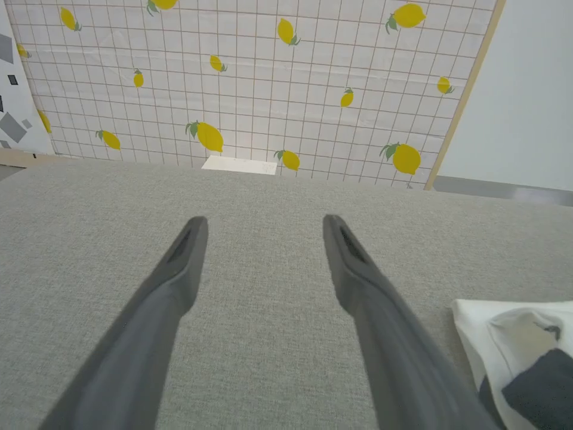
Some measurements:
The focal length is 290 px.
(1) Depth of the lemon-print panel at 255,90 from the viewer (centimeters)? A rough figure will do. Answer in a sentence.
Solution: The camera sees the lemon-print panel at 255,90 at a depth of 77 cm.
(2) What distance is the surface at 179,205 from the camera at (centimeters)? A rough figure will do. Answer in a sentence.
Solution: The depth of the surface at 179,205 is 31 cm.
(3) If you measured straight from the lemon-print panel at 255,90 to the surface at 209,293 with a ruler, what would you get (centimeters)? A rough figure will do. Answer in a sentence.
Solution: The straight-line distance between the lemon-print panel at 255,90 and the surface at 209,293 is 67 cm.
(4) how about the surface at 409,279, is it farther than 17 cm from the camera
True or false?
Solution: True
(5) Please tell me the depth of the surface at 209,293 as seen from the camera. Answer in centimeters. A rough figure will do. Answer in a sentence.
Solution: The distance between the lens and the surface at 209,293 is 22 cm.
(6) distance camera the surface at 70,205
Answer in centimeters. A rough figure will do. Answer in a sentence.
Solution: The camera is separated from the surface at 70,205 by 29 cm.
